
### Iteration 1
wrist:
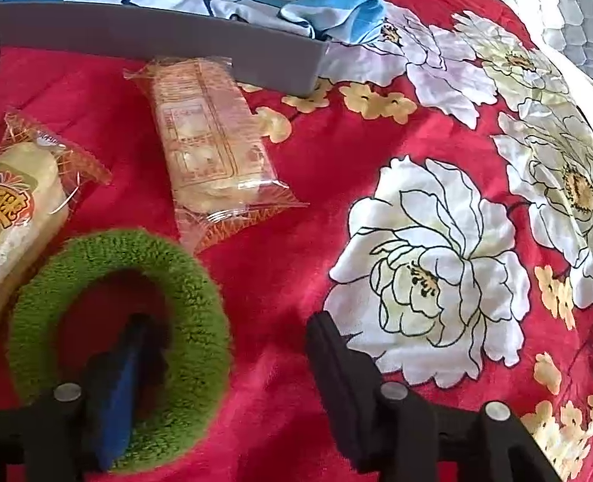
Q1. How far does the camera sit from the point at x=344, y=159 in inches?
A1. Approximately 6.4 inches.

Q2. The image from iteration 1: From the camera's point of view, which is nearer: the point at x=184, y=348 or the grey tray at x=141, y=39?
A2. Looks like the point at x=184, y=348.

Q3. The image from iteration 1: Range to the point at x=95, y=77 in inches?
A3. Estimated at 6.3 inches.


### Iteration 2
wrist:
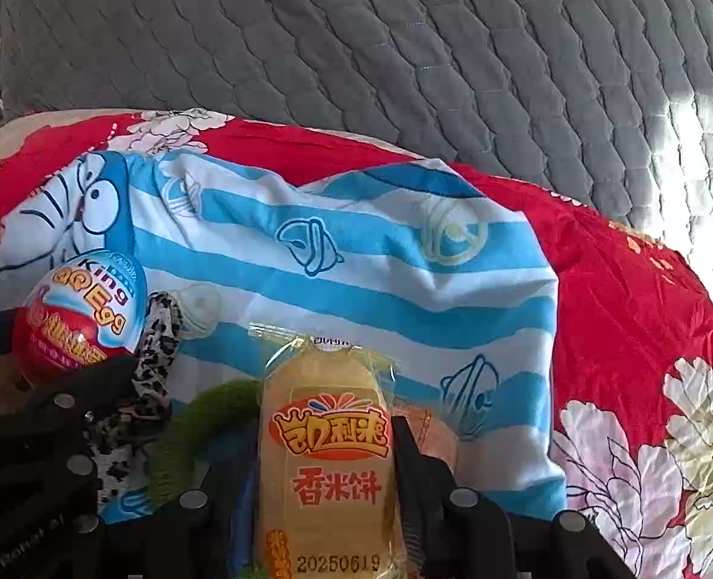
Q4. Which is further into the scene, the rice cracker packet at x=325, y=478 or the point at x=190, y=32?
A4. I think the point at x=190, y=32.

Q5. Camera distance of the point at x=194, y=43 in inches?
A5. Approximately 13.1 inches.

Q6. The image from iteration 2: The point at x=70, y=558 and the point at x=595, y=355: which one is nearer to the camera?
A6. I'd say the point at x=70, y=558.

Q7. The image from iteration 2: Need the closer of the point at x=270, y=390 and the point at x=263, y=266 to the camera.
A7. Looks like the point at x=270, y=390.

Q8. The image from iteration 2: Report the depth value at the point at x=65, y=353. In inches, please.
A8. Maybe 3.9 inches.

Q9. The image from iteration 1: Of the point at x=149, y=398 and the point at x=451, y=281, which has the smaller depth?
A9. Should be the point at x=149, y=398.

